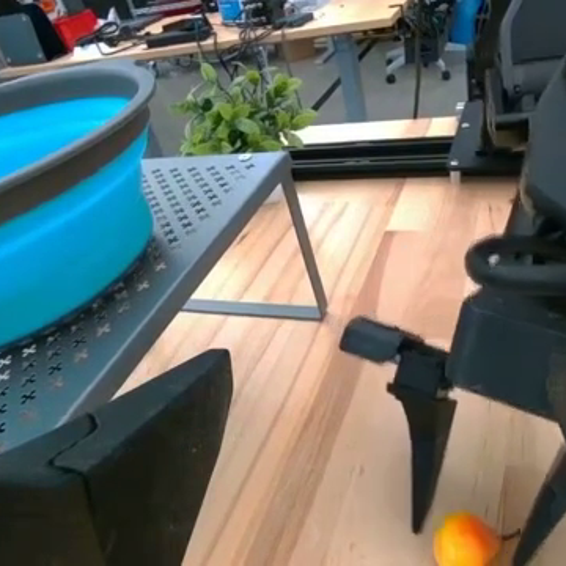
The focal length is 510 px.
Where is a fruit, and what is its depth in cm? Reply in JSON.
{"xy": [466, 540], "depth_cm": 25.5}
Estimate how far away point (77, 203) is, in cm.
20.0
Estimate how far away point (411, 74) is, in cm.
347.6
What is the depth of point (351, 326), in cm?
27.0
